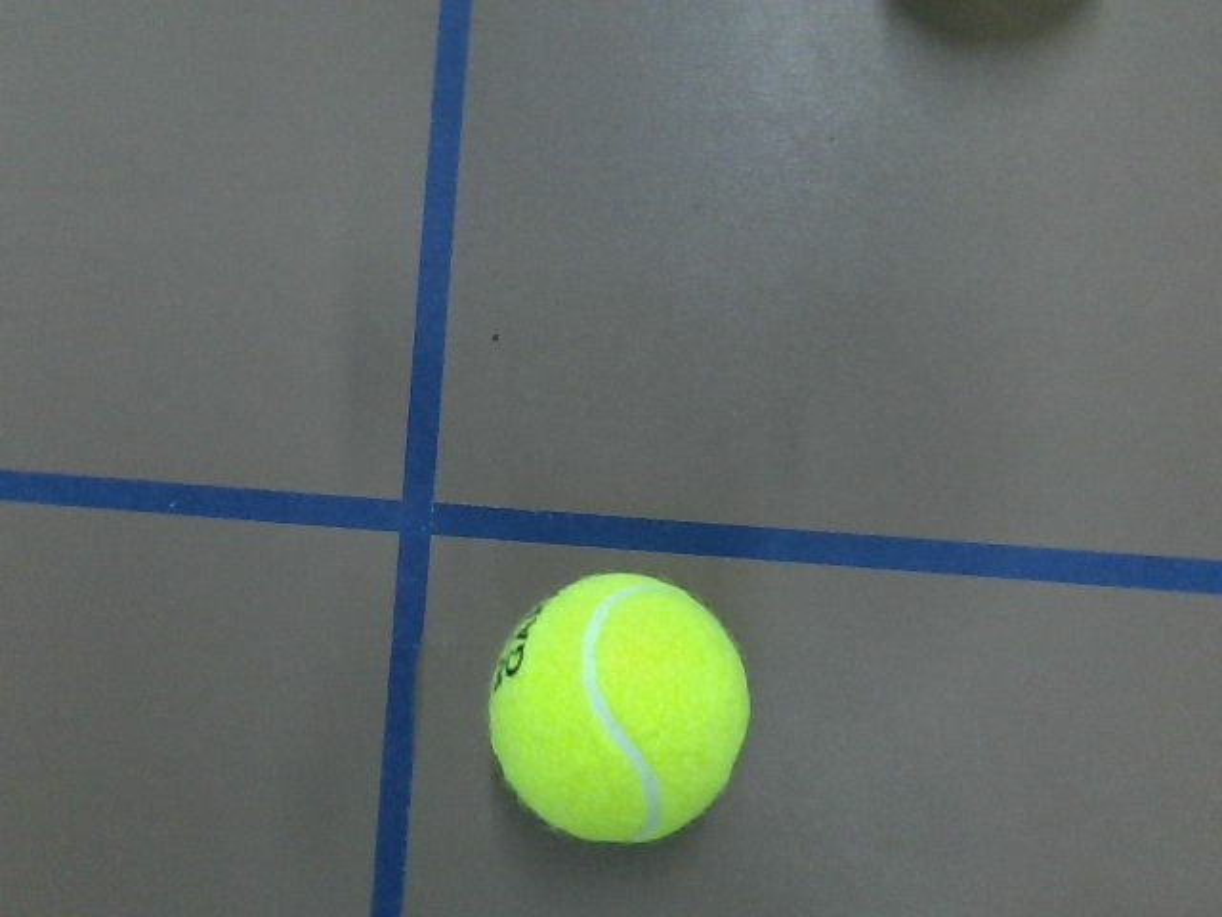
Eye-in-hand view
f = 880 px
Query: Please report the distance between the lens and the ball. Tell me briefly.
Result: 20.7 centimeters from the camera.
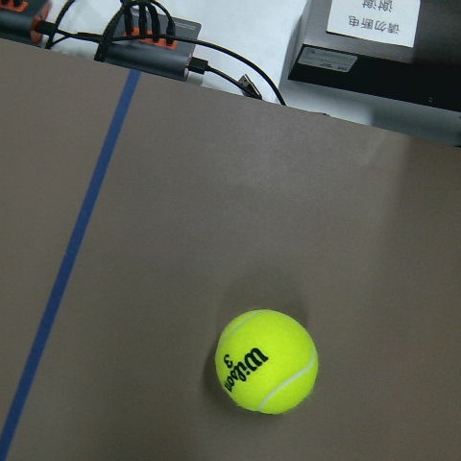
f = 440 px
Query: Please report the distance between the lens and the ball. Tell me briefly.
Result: 27.6 centimeters from the camera.
